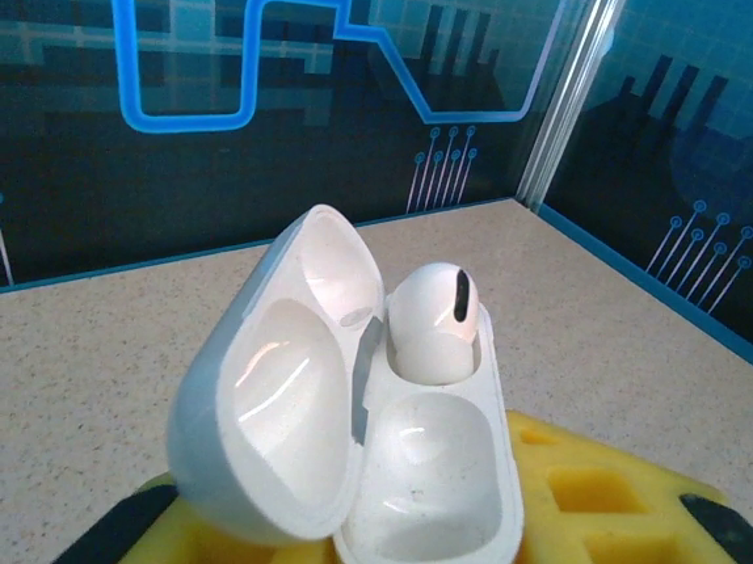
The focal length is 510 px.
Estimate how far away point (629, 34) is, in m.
0.779
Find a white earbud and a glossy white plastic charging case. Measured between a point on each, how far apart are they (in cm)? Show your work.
White earbud: pixel (433, 308), depth: about 8.0 cm
Glossy white plastic charging case: pixel (298, 437), depth: about 5.7 cm
Gap across the image: about 2.0 cm
Depth gap = 8.0 - 5.7 = 2.3 cm
Distance = sqrt(gap across the image^2 + depth gap^2) = sqrt(2.0^2 + 2.3^2) = 3.0 cm
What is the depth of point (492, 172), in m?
0.889
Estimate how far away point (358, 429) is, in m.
0.066
